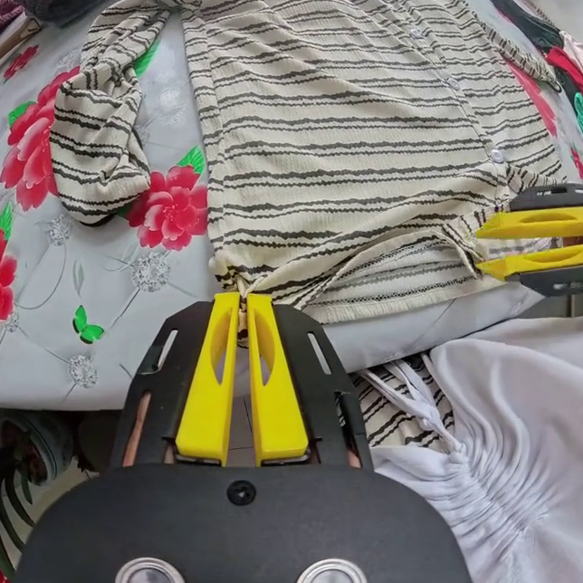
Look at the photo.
**Question:** Range to the spot at (118,142)?
(A) 162 mm
(B) 241 mm
**Answer:** A

**Question:** Work out how far the spot at (258,155) is from the camera's viewpoint.
(A) 501 mm
(B) 860 mm
(C) 292 mm
(D) 170 mm
**Answer:** D

**Question:** What's the range from the camera to the spot at (236,216)?
(A) 306 mm
(B) 168 mm
(C) 51 mm
(D) 93 mm
**Answer:** B

